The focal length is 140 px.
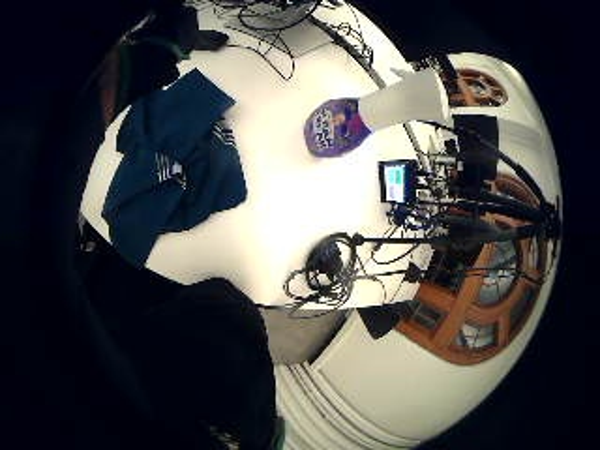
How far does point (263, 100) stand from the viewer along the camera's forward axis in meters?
0.210

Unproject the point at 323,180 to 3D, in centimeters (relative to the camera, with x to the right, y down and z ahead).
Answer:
(4.2, -7.9, 30.6)

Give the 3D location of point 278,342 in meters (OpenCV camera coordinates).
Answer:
(-0.310, 1.498, 1.307)

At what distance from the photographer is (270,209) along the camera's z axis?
26.2 cm

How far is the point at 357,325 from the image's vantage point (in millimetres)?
1504

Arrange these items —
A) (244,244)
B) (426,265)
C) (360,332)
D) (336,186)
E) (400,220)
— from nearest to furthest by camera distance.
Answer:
(244,244), (336,186), (400,220), (426,265), (360,332)

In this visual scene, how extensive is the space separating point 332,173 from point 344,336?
6.797 ft

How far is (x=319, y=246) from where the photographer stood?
309 mm

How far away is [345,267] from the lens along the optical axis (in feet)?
1.312

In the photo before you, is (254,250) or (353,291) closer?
(254,250)

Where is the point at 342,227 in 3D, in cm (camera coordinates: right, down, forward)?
(9.7, 2.9, 35.8)

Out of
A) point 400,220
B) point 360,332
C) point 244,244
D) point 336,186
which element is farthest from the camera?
point 360,332

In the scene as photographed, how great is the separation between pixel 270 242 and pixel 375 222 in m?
0.335

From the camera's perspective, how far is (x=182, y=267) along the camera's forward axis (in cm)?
19.7

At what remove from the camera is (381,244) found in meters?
0.432

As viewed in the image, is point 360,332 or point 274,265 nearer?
point 274,265

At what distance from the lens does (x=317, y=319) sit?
1.459 metres

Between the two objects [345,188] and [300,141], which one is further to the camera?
[345,188]

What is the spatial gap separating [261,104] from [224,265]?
0.310 metres

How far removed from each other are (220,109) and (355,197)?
13.76 inches

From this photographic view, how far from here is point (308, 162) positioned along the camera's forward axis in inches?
11.00

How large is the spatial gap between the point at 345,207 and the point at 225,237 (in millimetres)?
280

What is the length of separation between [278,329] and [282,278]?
149.2cm
